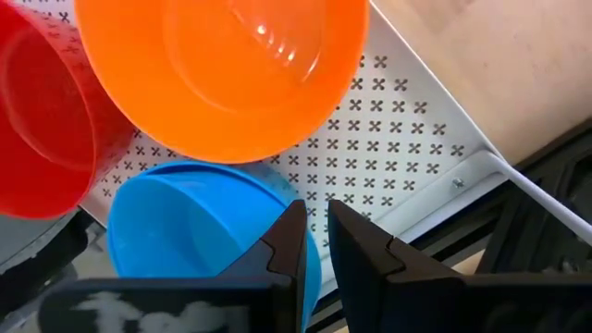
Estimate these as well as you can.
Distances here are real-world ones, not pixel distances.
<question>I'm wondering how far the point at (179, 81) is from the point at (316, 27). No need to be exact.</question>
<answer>Approx. 81 millimeters</answer>
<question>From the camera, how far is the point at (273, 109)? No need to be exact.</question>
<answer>Approx. 168 millimeters</answer>
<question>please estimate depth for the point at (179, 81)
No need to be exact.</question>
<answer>Approx. 168 millimeters</answer>
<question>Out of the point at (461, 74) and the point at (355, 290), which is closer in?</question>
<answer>The point at (355, 290)</answer>
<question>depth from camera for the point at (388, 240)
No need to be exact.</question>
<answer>Approx. 75 millimeters</answer>
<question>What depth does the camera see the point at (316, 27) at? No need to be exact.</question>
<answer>Approx. 151 millimeters</answer>
